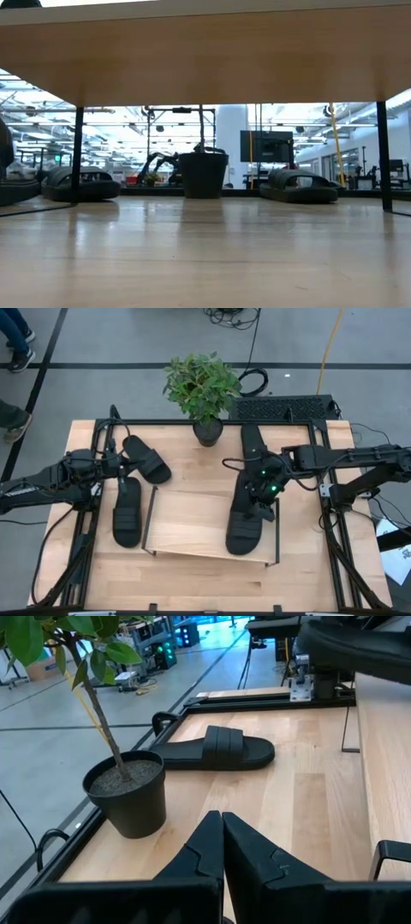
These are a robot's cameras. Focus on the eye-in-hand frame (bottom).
The slide at (215, 751) lies at roughly 51.1cm from the camera.
The distance between the lens and the spot at (158, 645) is 482.7cm.
Looking through the camera, the spot at (241, 797) is about 45.9cm away.
Between the spot at (80, 748) and the spot at (334, 800), the greater distance from the camera belongs to the spot at (80, 748).
